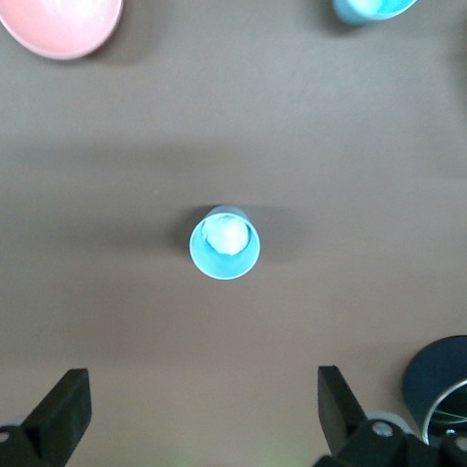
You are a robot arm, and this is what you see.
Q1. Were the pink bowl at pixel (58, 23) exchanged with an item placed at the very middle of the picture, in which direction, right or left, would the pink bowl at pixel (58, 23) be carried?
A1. Right

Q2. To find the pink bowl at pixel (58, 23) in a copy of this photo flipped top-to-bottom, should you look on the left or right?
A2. Left

